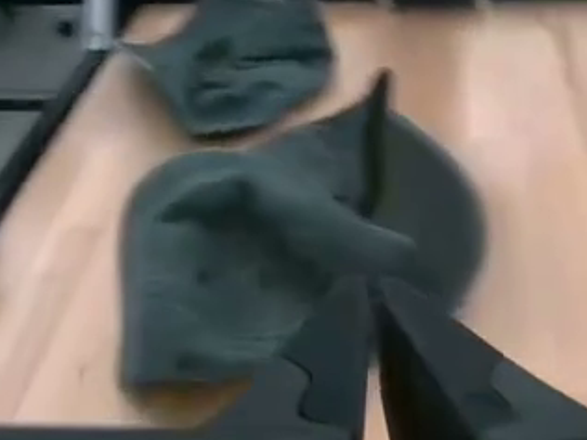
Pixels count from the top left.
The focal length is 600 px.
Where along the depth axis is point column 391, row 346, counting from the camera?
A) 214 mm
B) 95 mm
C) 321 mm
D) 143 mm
B) 95 mm
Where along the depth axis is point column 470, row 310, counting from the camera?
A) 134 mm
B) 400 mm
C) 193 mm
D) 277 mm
B) 400 mm
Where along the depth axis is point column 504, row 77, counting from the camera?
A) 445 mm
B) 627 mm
B) 627 mm
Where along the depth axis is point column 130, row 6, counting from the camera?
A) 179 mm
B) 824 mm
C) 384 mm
B) 824 mm
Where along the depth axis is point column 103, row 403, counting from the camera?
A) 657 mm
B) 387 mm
B) 387 mm
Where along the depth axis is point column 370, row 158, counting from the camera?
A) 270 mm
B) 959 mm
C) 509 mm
C) 509 mm
